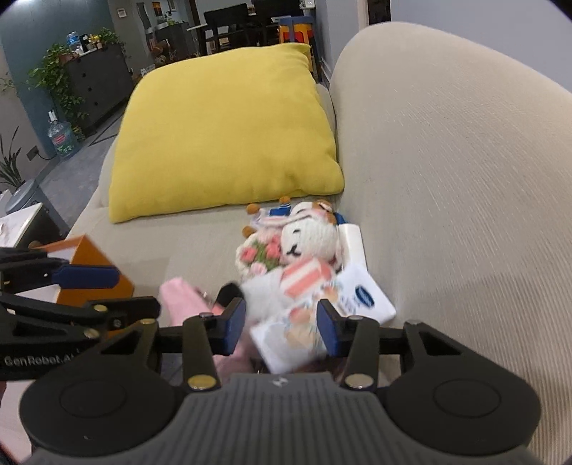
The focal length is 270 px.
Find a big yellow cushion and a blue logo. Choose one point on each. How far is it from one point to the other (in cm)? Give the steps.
Big yellow cushion: pixel (233, 126), depth ≈ 39.9 cm
Blue logo: pixel (362, 294), depth ≈ 21.9 cm
Offset across the image ≈ 27.0 cm
Depth offset = 39.9 − 21.9 = 18.0 cm
Straight-line distance = √(offset across the image² + depth offset²) = √(27.0² + 18.0²) = 32.4 cm
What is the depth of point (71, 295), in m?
0.235
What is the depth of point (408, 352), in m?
0.073
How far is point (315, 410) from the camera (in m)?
0.049
